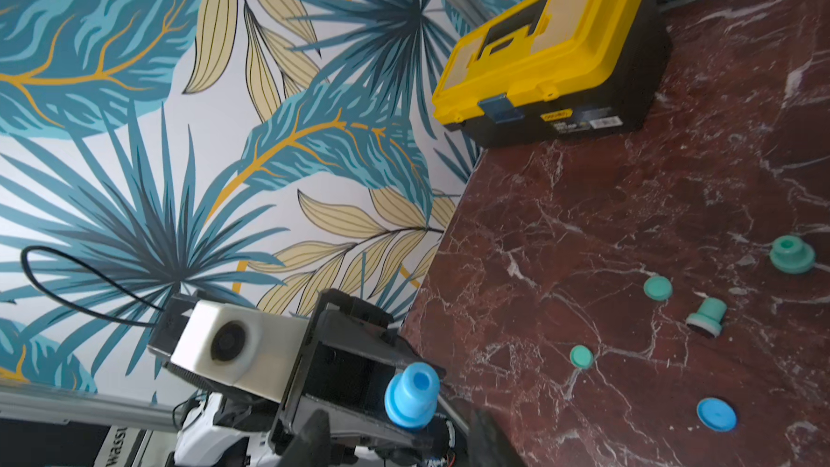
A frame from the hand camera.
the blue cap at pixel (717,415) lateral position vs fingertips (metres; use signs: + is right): 0.310
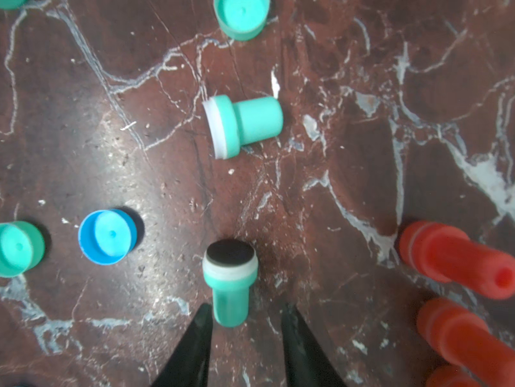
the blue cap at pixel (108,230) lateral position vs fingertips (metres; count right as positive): -0.075
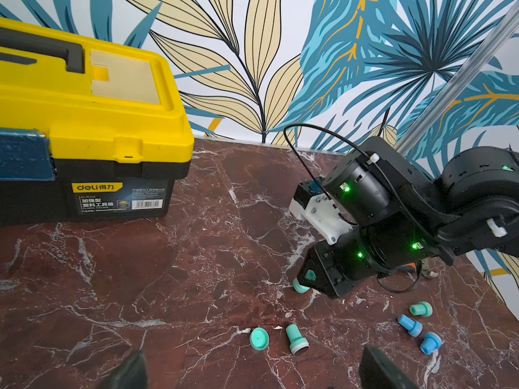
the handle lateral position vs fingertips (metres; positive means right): -0.254
